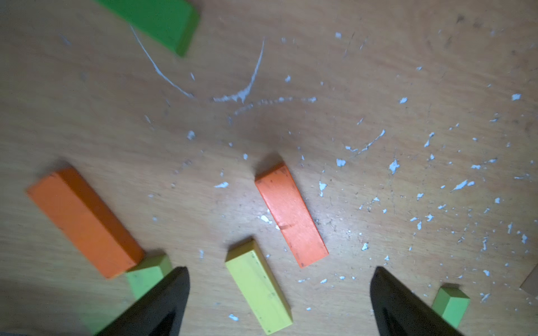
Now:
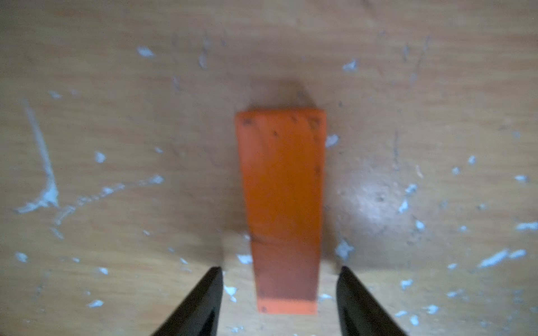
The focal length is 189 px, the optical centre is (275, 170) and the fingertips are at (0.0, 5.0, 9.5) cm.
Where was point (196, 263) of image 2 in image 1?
[309, 160]
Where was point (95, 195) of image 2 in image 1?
[271, 100]
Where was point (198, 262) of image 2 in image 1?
[311, 160]
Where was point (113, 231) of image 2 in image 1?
[269, 127]
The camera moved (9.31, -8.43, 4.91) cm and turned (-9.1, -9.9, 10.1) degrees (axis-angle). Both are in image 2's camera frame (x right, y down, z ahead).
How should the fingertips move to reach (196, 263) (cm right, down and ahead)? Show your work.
Match in image 1: (309, 160)
Lens distortion: small
Without the rotation = (309, 160) rotated by (9.1, 9.9, -10.1) degrees = (340, 119)
Disparity in x = 340 − 196 = 144 px
Pixels from centre = 340 − 275 = 65 px
Depth = (focal length × move right − pixels from centre × move ahead) / disparity = (189 × 9.31 − 65 × 4.91) / 144 = (1759.59 − 319.15) / 144 = 1440.44 / 144 = 10.0 cm
Right of the camera ≈ -4.2 cm
Down from the camera ≈ 4.6 cm
Offset = (right, down, depth) − fingertips = (-4.2, 4.6, 10.0) − (0.0, 5.0, 9.5) = (-4.2, -0.4, 0.5) cm
Would the fingertips close on that exact spot? maybe
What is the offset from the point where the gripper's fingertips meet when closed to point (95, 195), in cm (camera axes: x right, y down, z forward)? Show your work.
Match in image 1: (271, 100)
Lens distortion: small
Without the rotation = (271, 100) rotated by (9.1, 9.9, -10.1) degrees = (289, 62)
Disparity in x = 289 − 95 = 194 px
Pixels from centre = 289 − 275 = 14 px
Depth = (focal length × move right − pixels from centre × move ahead) / disparity = (189 × 9.31 − 14 × 4.91) / 194 = (1759.59 − 68.74) / 194 = 1690.85 / 194 = 8.7 cm
Right of the camera = (x − centre x) × depth / focal length = (95 − 275) × 8.7 / 189 = -8.3 cm
Down from the camera = (y − centre y) × depth / focal length = (195 − 170) × 8.7 / 189 = 1.2 cm
Offset = (right, down, depth) − fingertips = (-8.3, 1.2, 8.7) − (0.0, 5.0, 9.5) = (-8.3, -3.8, -0.8) cm
Would the fingertips close on that exact spot? no
